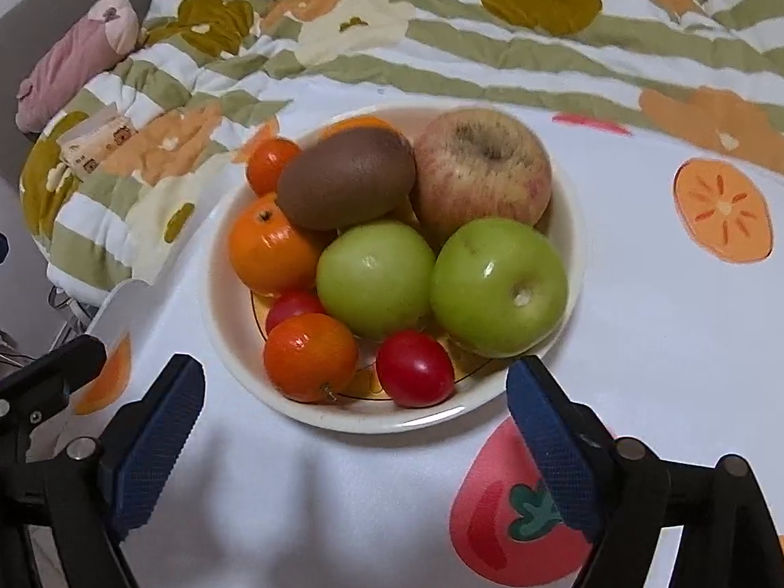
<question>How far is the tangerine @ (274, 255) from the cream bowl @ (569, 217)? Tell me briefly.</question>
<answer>Roughly 5.6 in.</answer>
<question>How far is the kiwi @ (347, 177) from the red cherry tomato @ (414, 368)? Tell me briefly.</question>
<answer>Roughly 3.2 in.</answer>
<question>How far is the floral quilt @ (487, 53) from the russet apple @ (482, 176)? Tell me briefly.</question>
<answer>Roughly 22.8 in.</answer>
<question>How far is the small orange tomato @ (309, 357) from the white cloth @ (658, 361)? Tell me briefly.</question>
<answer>Roughly 6.5 in.</answer>
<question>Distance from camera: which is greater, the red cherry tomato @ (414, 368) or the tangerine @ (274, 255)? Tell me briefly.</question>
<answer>the tangerine</answer>
